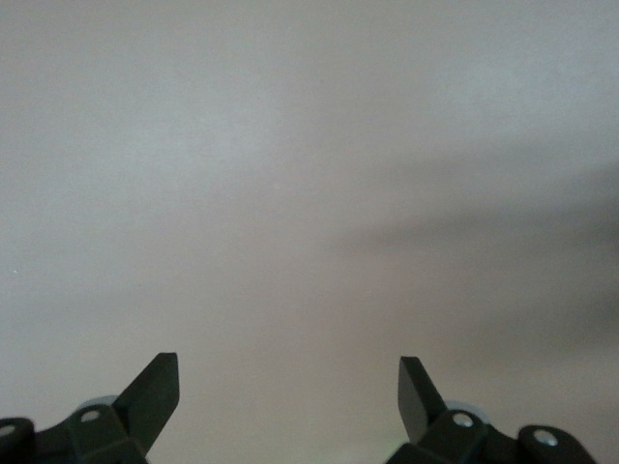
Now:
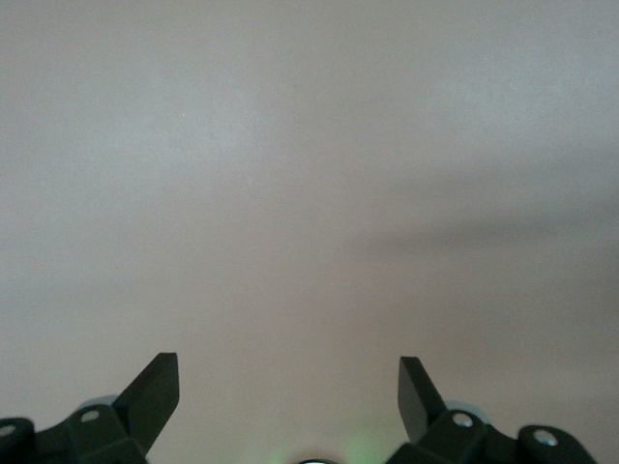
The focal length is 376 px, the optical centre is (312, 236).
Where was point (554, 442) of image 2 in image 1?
on the gripper
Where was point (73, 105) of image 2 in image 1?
[85, 116]
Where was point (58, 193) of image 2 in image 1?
[74, 210]
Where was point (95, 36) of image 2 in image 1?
[106, 40]
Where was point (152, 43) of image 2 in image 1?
[166, 45]
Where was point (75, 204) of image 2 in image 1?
[93, 220]
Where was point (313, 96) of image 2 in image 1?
[342, 92]
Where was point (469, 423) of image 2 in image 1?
on the gripper
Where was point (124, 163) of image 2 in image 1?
[142, 175]
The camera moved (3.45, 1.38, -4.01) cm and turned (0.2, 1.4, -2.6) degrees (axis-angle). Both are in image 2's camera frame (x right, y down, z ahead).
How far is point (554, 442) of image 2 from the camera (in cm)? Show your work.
Match in image 1: it moves with the camera, so can't triangulate
Depth by eye ≈ 9.4 cm
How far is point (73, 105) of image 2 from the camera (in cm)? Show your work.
Match in image 1: (85, 116)
Lens distortion: small
With the camera's turn undone = (85, 116) rotated by (-0.2, -1.4, 2.6) degrees = (78, 105)
Disparity in x = 78 - 73 = 5 px, too small to triangulate
Depth by eye ≈ 55.4 cm
